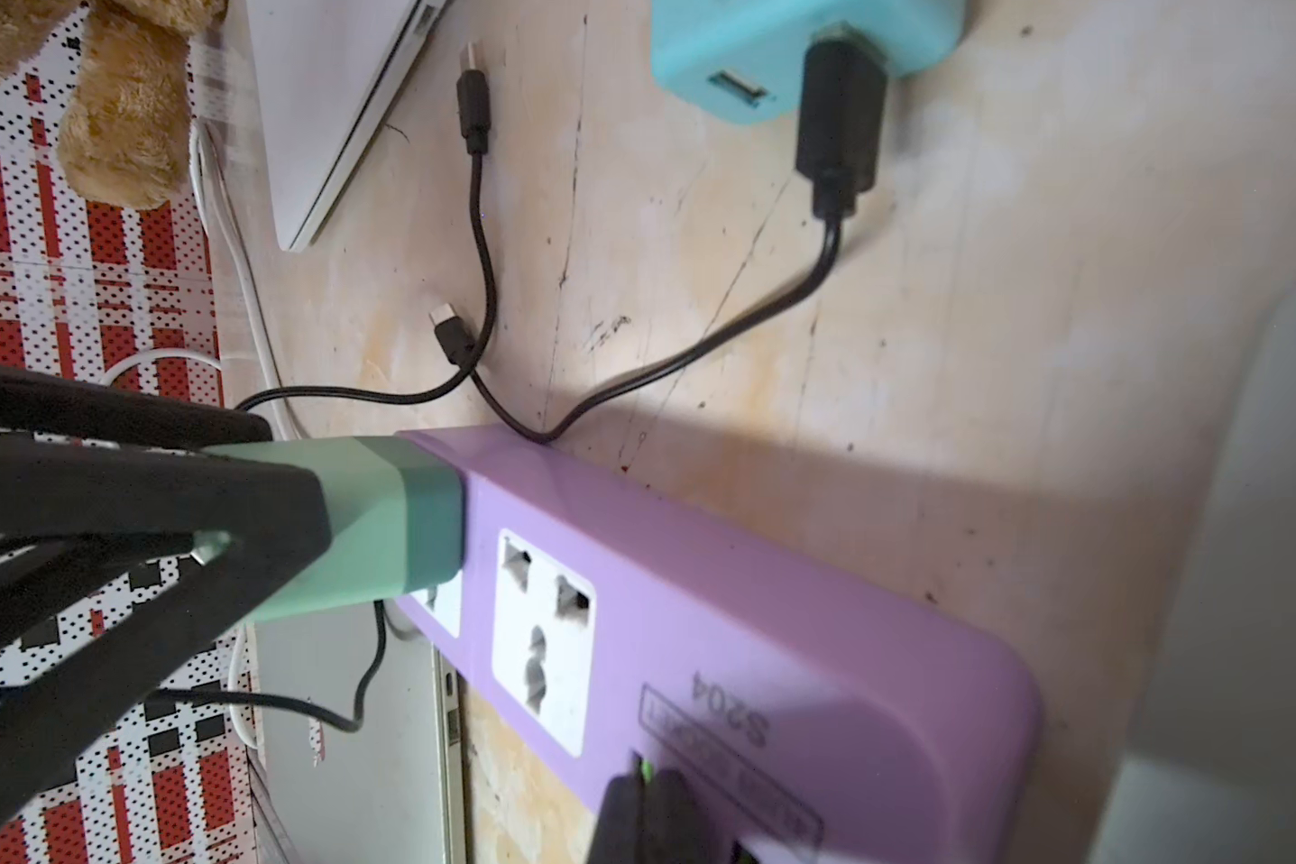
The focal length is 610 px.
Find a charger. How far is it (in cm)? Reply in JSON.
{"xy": [747, 6], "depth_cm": 8.0}
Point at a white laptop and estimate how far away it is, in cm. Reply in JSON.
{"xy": [344, 10], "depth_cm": 21.3}
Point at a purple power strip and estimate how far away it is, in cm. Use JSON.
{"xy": [843, 717], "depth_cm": 7.4}
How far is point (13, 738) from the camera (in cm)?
8.7
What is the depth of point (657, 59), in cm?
9.3
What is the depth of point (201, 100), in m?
0.472
